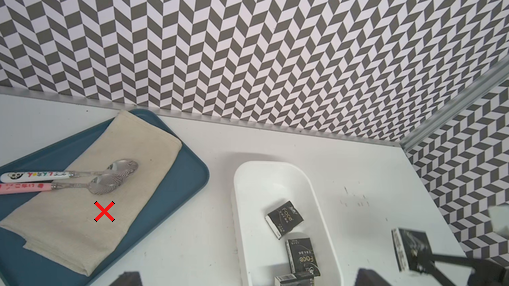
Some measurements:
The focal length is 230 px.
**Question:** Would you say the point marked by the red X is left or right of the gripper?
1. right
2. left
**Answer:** 2. left

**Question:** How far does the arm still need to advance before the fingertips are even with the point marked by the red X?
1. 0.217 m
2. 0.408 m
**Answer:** 1. 0.217 m

